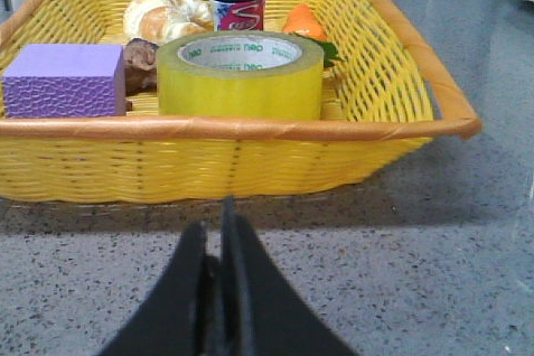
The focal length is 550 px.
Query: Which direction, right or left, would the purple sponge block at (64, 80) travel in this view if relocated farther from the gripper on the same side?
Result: left
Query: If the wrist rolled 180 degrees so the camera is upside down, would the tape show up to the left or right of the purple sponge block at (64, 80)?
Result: left
